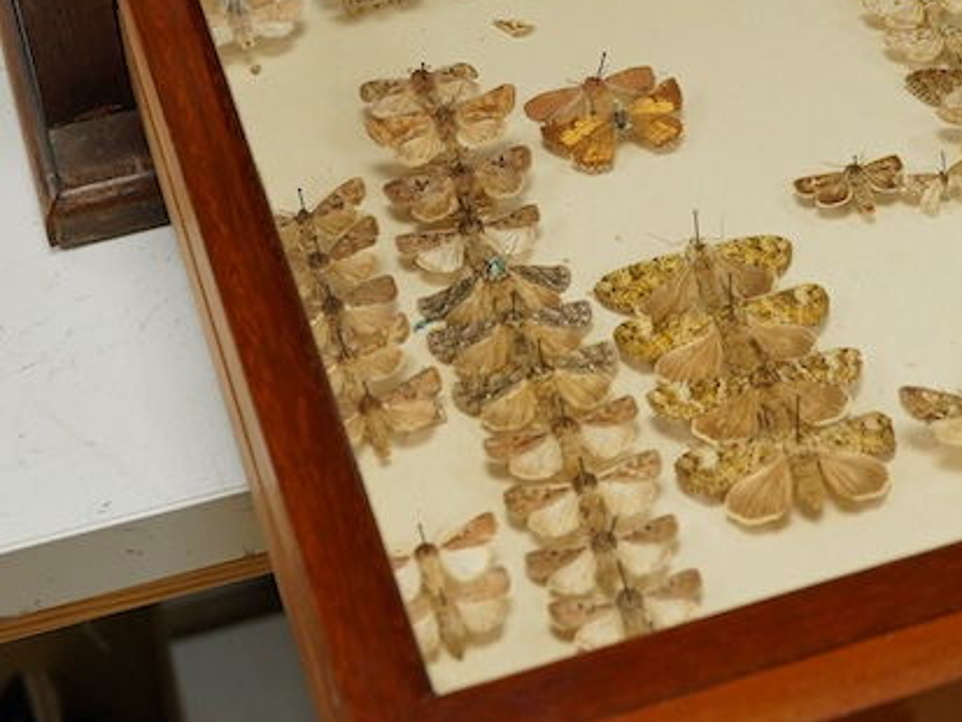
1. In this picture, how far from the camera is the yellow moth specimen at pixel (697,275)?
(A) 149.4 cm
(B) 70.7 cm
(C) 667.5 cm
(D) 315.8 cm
B
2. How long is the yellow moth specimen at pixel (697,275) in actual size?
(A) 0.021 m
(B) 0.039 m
B
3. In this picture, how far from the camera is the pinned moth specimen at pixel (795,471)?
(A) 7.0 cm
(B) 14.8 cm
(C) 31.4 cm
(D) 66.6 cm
D
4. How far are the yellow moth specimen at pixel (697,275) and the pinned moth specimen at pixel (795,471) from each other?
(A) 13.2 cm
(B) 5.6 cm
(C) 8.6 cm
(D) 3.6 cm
B
